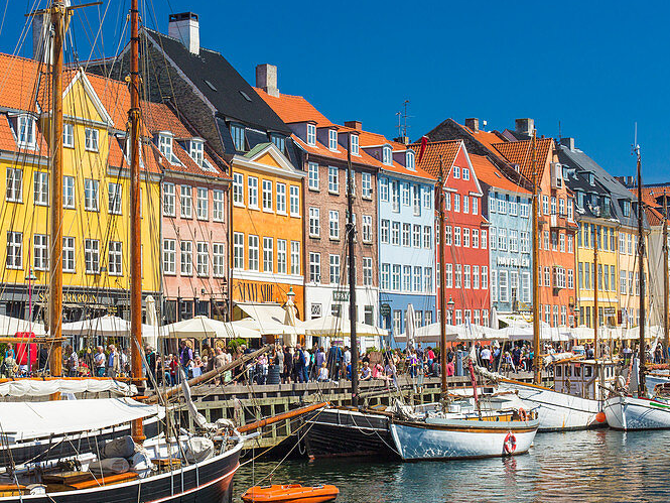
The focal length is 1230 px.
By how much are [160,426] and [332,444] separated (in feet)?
29.5

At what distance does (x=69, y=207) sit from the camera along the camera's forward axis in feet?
171

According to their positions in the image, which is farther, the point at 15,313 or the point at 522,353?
the point at 522,353

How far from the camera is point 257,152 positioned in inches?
2522

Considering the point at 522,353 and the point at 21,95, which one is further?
the point at 522,353

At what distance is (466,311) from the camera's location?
264 ft

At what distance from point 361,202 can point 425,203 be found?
9.00 m

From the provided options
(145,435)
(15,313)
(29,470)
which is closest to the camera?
(29,470)

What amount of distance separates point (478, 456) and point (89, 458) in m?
17.3

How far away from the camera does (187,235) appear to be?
59.2m

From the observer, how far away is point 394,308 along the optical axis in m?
74.8

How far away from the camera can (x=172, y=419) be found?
26.7m

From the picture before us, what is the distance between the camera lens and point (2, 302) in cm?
4721

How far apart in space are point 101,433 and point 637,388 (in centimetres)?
3446

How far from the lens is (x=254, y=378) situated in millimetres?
45066

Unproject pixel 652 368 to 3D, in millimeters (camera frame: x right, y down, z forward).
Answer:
(16667, 6167, 66224)

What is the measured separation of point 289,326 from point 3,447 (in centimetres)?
1993

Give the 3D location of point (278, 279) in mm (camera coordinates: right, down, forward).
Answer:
(-2964, 1482, 64811)

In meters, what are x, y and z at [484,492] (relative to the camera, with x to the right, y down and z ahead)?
(3.98, 6.45, 33.27)

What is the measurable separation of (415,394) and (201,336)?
48.4 feet

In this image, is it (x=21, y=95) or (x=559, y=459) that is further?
(x=21, y=95)

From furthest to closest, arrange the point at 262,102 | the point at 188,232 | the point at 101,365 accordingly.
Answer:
the point at 262,102
the point at 188,232
the point at 101,365

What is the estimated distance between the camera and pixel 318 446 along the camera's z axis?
40157 millimetres
